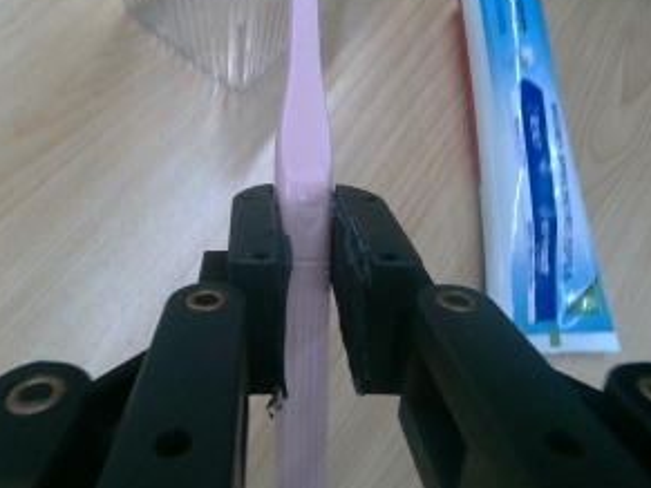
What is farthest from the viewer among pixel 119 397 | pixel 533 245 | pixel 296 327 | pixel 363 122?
pixel 363 122

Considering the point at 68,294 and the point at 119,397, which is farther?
the point at 68,294

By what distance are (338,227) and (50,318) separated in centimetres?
15.9

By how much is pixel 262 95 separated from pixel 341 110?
40 millimetres

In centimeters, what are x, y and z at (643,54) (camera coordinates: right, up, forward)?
(17.7, 10.7, 29.0)

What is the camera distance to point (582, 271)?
0.227 m

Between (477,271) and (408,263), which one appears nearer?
(408,263)

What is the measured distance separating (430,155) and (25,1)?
0.221 meters

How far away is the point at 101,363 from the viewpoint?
195mm

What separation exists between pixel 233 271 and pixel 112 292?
146mm

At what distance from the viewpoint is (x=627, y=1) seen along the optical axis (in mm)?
298

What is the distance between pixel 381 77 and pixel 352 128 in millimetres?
35

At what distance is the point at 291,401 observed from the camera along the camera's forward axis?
10.1cm

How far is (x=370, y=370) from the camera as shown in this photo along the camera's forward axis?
85mm

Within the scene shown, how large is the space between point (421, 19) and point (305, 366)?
23.2cm

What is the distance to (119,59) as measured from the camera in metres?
0.231

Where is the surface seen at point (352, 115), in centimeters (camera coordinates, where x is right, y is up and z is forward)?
(1.3, 6.5, 24.6)

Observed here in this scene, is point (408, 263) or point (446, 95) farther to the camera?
point (446, 95)

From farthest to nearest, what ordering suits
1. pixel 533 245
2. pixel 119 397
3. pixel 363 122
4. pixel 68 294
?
pixel 363 122 > pixel 533 245 > pixel 68 294 > pixel 119 397

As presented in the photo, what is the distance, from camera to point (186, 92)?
233 millimetres

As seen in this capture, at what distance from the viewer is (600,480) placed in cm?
5.1

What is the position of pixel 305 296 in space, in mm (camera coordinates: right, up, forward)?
(-4, -11, 99)

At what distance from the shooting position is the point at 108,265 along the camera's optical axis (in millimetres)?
205
